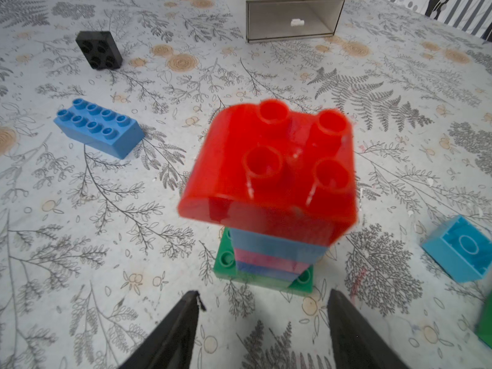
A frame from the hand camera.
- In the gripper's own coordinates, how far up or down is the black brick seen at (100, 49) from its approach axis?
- The gripper's vertical error to the black brick seen at (100, 49), expressed in its own frame, is 4.4 inches up.
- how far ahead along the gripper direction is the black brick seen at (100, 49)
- Approximately 8.5 inches.
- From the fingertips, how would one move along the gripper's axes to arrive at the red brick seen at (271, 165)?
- Should be 0.1 inches to the right, 2.7 inches up and 0.6 inches back.
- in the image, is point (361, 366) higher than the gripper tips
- No.
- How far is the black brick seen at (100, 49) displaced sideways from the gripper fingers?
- For the black brick seen at (100, 49): 7.5 inches to the left.
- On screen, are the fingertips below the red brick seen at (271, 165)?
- Yes.
